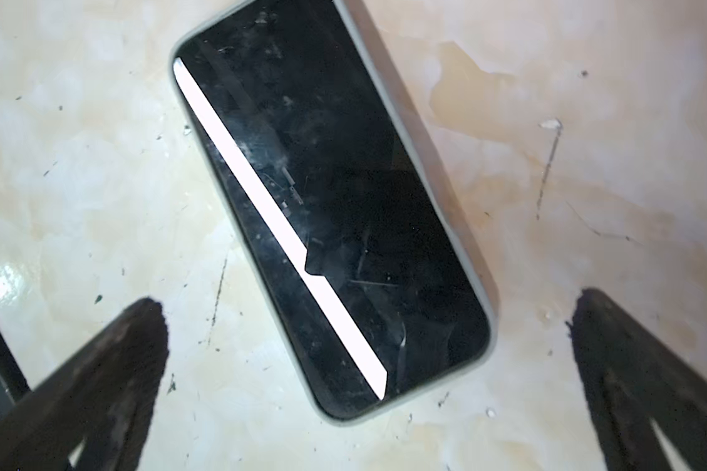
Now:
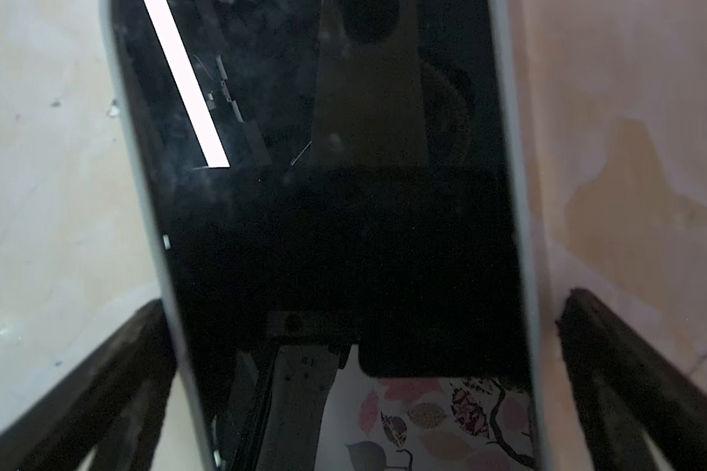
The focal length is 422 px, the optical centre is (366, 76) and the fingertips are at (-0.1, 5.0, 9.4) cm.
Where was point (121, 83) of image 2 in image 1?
[185, 107]
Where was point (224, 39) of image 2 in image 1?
[224, 70]
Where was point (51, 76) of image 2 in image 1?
[154, 124]
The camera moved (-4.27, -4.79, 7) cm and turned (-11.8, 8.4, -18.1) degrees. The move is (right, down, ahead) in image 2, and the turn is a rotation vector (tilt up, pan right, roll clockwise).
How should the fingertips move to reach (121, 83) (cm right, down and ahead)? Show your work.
In image 1: (185, 107)
Lens distortion: small
With the camera's turn undone = (185, 107) rotated by (11.8, -8.4, 18.1) degrees = (116, -55)
Shift in y = -55 - 83 = -138 px
Pixels from centre = -55 - 76 = -131 px
Depth = (focal length × move down - pixels from centre × move ahead) / shift = (422 × (-4.79) - (-131) × 7) / (-138) = (-2021.38 - (-917)) / (-138) = -1104.38 / (-138) = 8.0 cm
Right of the camera = (x - centre x) × depth / focal length = (121 - 366) × 8.0 / 422 = -4.6 cm
Down from the camera = (y - centre y) × depth / focal length = (83 - 76) × 8.0 / 422 = 0.1 cm
Offset = (right, down, depth) - fingertips = (-4.6, 0.1, 8.0) - (-0.1, 5.0, 9.4) = (-4.5, -4.9, -1.4) cm
If I closed now, would that point be between the fingertips? no
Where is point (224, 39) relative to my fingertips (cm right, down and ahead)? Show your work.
In image 1: (224, 70)
Lens distortion: small
With the camera's turn undone = (224, 70) rotated by (11.8, -8.4, 18.1) degrees = (170, -80)
Shift in y = -80 - 39 = -119 px
Pixels from centre = -80 - 76 = -156 px
Depth = (focal length × move down - pixels from centre × move ahead) / shift = (422 × (-4.79) - (-156) × 7) / (-119) = (-2021.38 - (-1092)) / (-119) = -929.38 / (-119) = 7.8 cm
Right of the camera = (x - centre x) × depth / focal length = (224 - 366) × 7.8 / 422 = -2.6 cm
Down from the camera = (y - centre y) × depth / focal length = (39 - 76) × 7.8 / 422 = -0.7 cm
Offset = (right, down, depth) - fingertips = (-2.6, -0.7, 7.8) - (-0.1, 5.0, 9.4) = (-2.5, -5.7, -1.6) cm
If I closed now, would that point be between the fingertips? no
